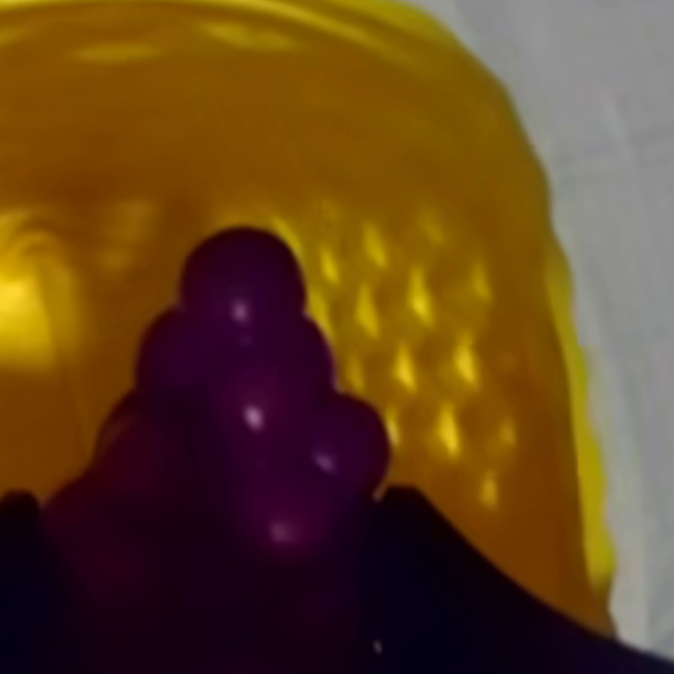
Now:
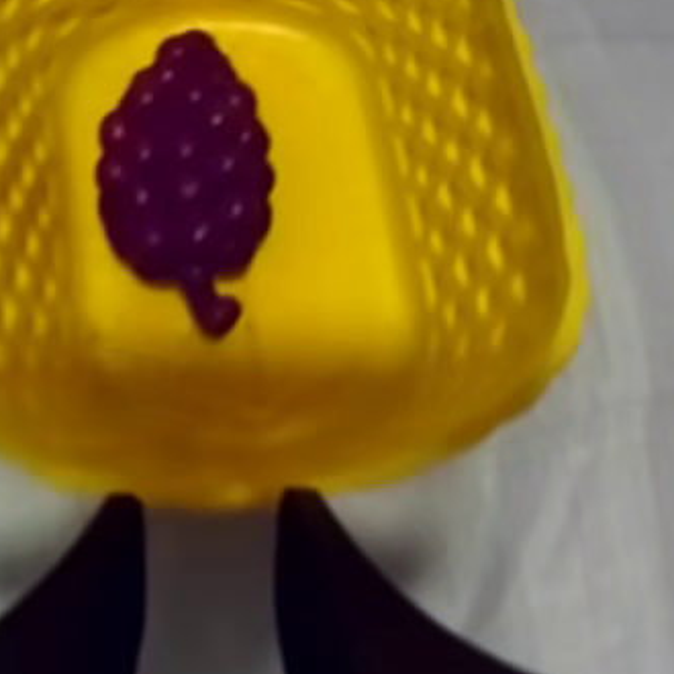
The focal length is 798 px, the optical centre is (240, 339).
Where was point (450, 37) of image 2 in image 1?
[462, 345]
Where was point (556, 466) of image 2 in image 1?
out of view
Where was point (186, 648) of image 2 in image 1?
out of view
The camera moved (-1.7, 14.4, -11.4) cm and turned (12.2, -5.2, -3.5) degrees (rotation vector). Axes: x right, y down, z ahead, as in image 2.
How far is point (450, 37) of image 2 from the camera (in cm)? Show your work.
In image 1: (462, 345)
Lens distortion: too large to triangulate
Estimated depth ~ 26.1 cm
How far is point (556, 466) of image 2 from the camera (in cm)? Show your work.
In image 1: out of view, so can't triangulate
Estimated depth ~ 29.8 cm
